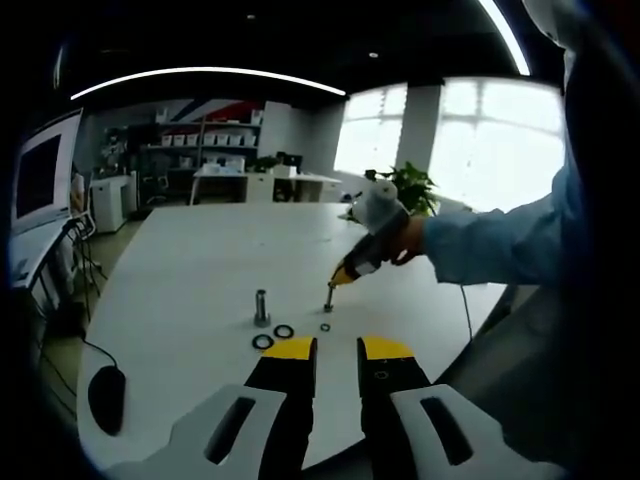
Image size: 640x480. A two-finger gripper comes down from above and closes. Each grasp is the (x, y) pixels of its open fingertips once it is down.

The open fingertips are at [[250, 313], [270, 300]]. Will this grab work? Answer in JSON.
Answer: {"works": true}

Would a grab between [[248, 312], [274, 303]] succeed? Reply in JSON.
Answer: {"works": true}

